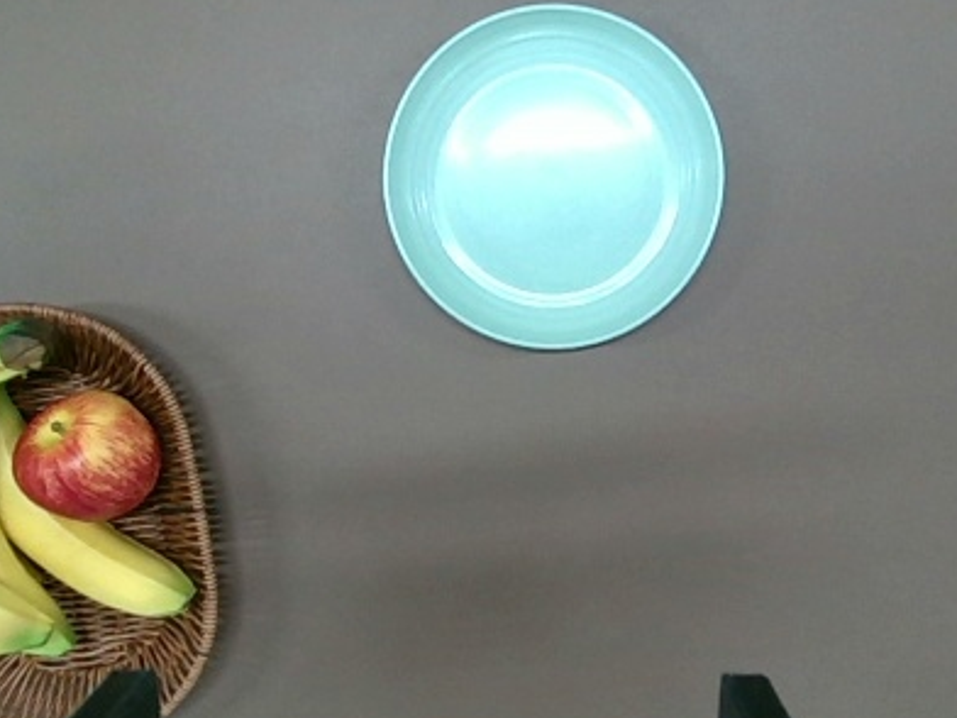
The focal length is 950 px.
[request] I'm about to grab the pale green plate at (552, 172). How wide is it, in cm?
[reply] ~19.9 cm
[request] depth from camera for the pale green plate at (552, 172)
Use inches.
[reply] ~22.3 in
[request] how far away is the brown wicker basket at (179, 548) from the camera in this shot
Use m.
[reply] ~0.584 m
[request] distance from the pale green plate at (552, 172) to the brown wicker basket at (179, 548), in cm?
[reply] ~32.5 cm
